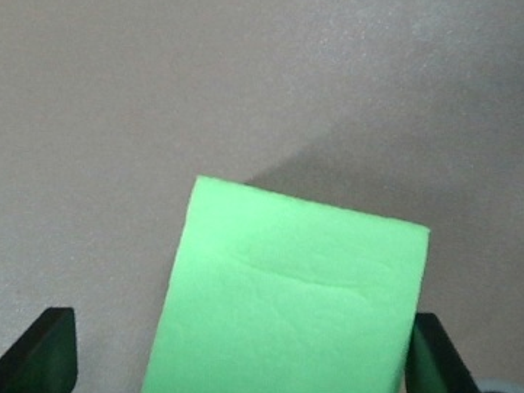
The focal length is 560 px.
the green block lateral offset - Right by 1.1 cm
